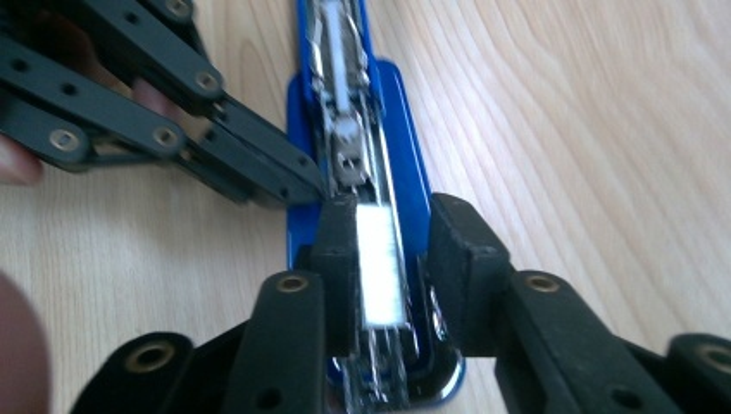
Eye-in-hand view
closest between point column 699, row 126 and point column 361, row 76	Point column 361, row 76.
point column 433, row 395 ↔ the stapler at column 400, row 173 distance	74 millimeters.
line length point column 361, row 76 to point column 699, row 126	138 millimeters.
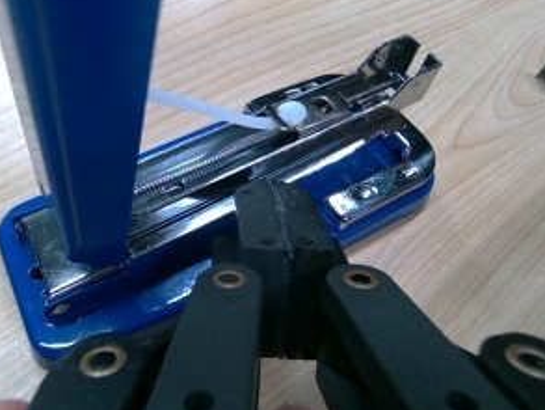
closest between the metal magazine at column 281, row 146 and point column 410, row 28	The metal magazine at column 281, row 146.
point column 410, row 28 ↔ the metal magazine at column 281, row 146 distance	135 millimeters.
line length point column 196, row 194 to point column 400, row 122	75 millimeters.
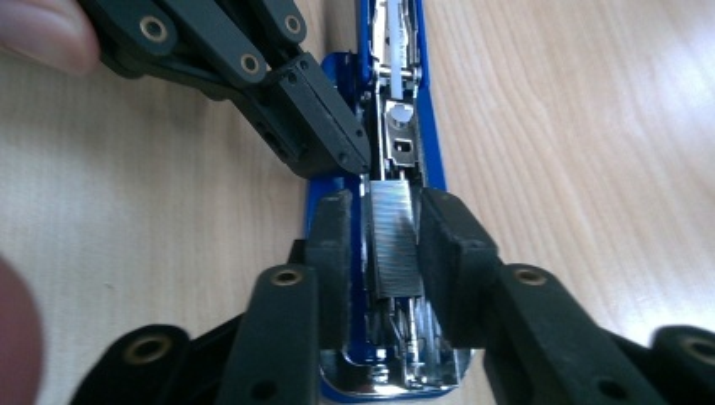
closest between the staple strip at column 393, row 242 and point column 86, row 127	The staple strip at column 393, row 242.
the staple strip at column 393, row 242 ↔ point column 226, row 151 distance	79 millimeters.
line length point column 86, row 127 to point column 152, row 51	78 millimeters.
